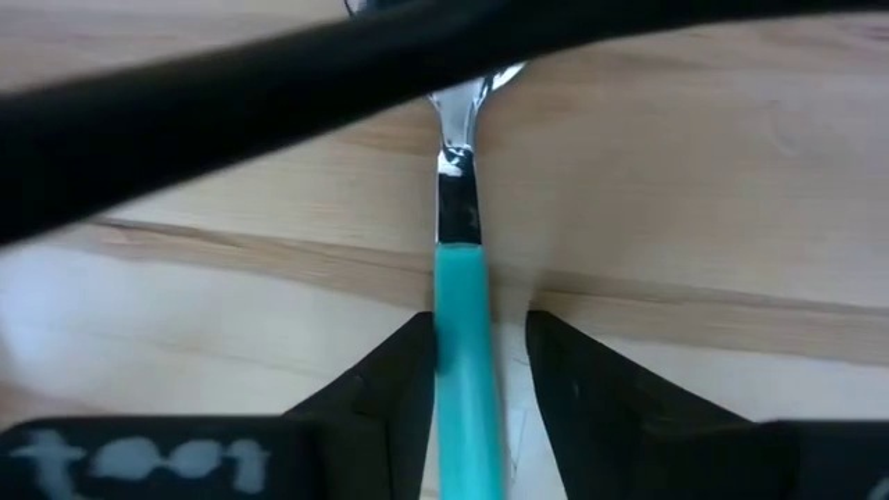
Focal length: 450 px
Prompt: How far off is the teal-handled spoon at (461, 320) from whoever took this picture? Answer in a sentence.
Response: From where the picture was taken, the teal-handled spoon at (461, 320) is about 10.9cm away.

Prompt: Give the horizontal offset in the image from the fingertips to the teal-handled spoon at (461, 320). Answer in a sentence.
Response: Centering the tool tip on the teal-handled spoon at (461, 320) calls for a sideways translation of 0.7cm left.

